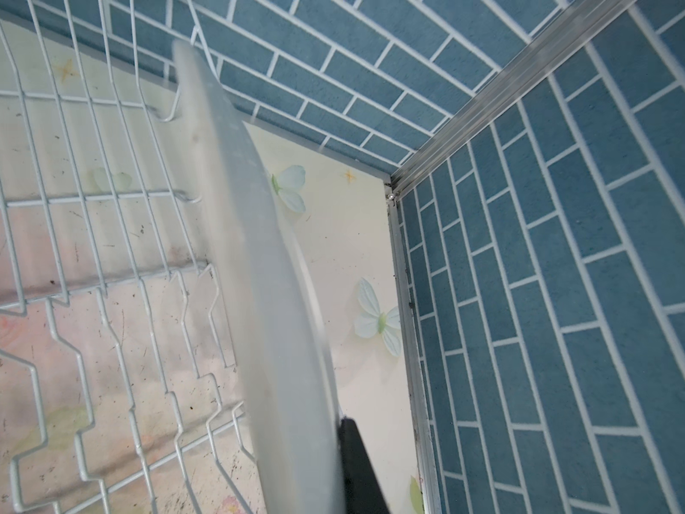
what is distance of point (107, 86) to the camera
It's roughly 33.1 centimetres from the lens.

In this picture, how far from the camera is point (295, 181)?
Maybe 43.4 centimetres.

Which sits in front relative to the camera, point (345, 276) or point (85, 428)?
Closer: point (85, 428)

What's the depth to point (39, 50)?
30.4 centimetres from the camera.

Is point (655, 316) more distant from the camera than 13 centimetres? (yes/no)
Yes

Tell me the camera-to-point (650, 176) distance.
30.3 centimetres or so.

